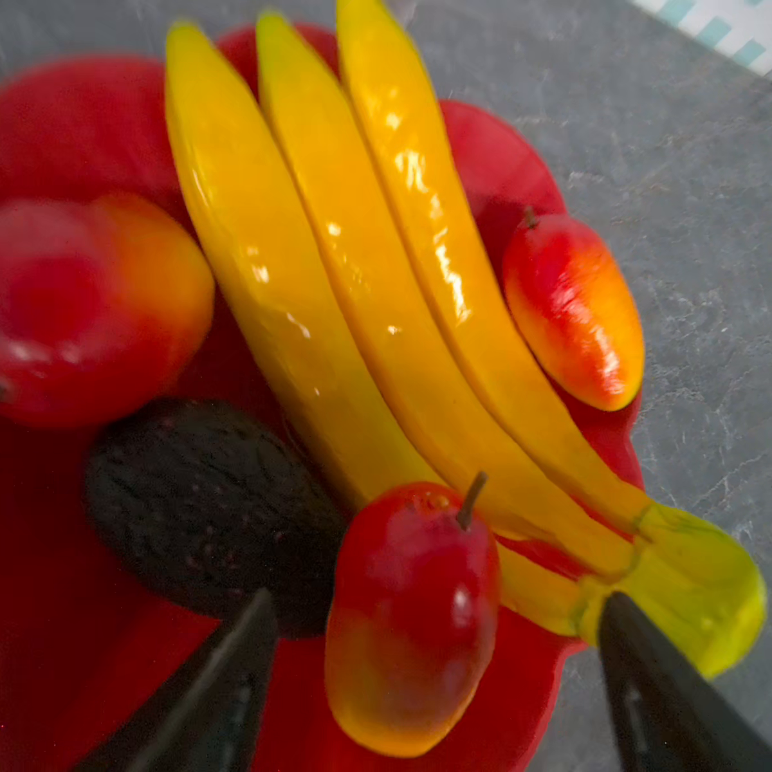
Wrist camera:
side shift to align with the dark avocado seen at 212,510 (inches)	2 to the left
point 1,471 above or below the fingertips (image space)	above
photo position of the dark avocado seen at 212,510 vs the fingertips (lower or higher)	higher
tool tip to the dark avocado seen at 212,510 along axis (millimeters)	24
